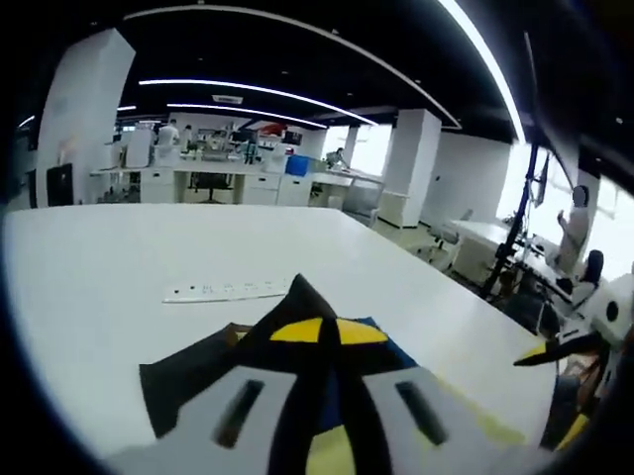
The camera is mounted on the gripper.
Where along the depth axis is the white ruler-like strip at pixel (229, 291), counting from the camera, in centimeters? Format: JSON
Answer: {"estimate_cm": 34.8}
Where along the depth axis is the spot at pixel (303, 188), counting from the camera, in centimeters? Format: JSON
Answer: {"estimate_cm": 238.5}
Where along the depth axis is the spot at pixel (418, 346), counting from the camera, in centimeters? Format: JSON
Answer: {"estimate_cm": 30.0}
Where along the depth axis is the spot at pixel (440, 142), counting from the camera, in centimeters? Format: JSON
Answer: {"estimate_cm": 400.9}
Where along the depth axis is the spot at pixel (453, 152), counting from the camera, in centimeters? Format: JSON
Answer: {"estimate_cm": 379.7}
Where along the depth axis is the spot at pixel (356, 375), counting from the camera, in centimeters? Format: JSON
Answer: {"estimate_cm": 6.1}
